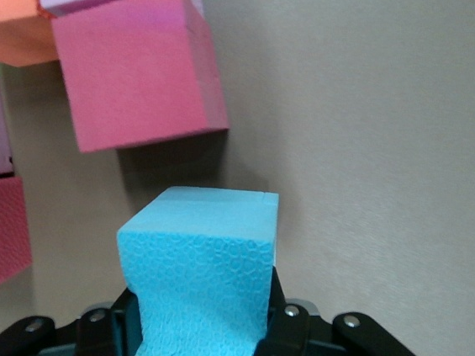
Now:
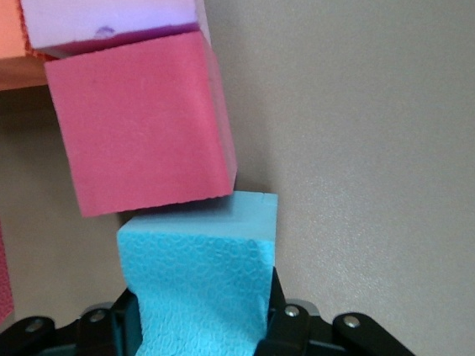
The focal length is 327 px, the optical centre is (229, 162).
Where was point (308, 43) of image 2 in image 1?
[294, 10]
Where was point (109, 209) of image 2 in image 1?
[103, 144]
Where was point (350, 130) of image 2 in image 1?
[336, 90]
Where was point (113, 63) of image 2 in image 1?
[107, 16]
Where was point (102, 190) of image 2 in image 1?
[96, 127]
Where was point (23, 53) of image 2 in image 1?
[35, 12]
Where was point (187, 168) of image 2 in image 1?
[168, 105]
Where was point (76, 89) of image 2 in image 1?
[76, 40]
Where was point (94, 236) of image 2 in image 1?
[102, 194]
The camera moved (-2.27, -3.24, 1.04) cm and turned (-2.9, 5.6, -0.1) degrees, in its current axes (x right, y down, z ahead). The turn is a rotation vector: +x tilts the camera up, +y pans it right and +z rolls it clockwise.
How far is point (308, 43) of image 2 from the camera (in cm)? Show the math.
Match in image 1: (294, 10)
Lens distortion: small
Without the rotation = (294, 10) rotated by (2.9, -5.6, 0.1) degrees = (263, -8)
Parallax in y = -8 - 43 = -51 px
Pixels from centre = -8 - 162 = -170 px
Depth = (focal length * move down - pixels from centre * move ahead) / parallax = (327 * (-3.24) - (-170) * 1.04) / (-51) = (-1059.48 - (-176.8)) / (-51) = -882.68 / (-51) = 17.3 cm
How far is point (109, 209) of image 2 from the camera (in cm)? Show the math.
Match in image 1: (103, 144)
Lens distortion: small
Without the rotation = (103, 144) rotated by (2.9, -5.6, 0.1) degrees = (64, 126)
Parallax in y = 126 - 209 = -83 px
Pixels from centre = 126 - 162 = -36 px
Depth = (focal length * move down - pixels from centre * move ahead) / parallax = (327 * (-3.24) - (-36) * 1.04) / (-83) = (-1059.48 - (-37.44)) / (-83) = -1022.04 / (-83) = 12.3 cm
